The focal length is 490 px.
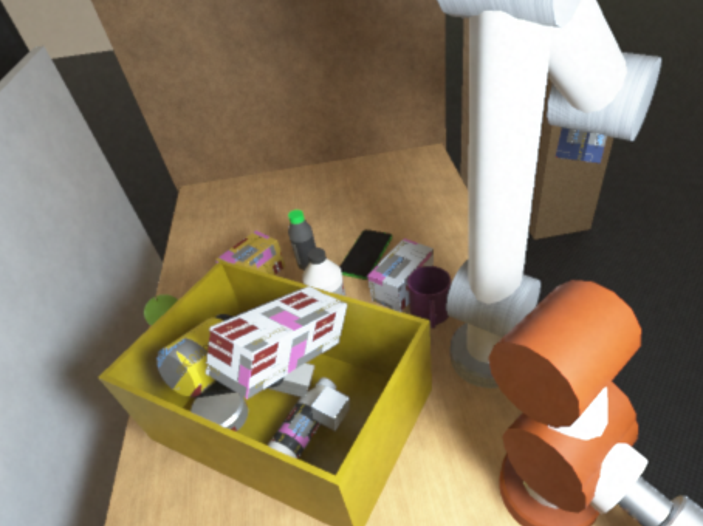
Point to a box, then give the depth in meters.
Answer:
(273, 341), 0.612 meters

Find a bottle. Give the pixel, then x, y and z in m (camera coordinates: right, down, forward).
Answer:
(301, 239), at (-0.100, -0.047, 1.013)

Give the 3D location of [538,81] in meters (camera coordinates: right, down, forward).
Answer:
(0.181, -0.176, 0.475)

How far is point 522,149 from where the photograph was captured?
1.703ft

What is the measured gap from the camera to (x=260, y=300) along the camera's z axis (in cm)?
86.5

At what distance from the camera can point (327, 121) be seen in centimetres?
133.3

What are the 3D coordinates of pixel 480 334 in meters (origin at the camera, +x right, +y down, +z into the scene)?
(0.200, 0.112, 0.741)

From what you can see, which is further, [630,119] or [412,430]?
[412,430]

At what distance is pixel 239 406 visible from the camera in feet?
2.57

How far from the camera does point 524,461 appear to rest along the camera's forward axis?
0.54 meters

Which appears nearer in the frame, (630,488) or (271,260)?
(630,488)

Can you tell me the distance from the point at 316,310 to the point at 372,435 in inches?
7.91

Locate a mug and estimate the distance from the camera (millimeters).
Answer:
[429,302], 852 millimeters

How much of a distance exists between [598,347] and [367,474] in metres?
0.33

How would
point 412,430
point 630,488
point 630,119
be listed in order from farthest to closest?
point 412,430
point 630,119
point 630,488

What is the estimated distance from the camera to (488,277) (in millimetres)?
653

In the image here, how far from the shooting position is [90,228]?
1.19m

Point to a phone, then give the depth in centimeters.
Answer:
(366,254), 107.0 centimeters

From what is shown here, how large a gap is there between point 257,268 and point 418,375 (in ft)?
1.49

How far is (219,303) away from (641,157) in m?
2.35

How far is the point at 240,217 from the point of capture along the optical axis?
4.116ft
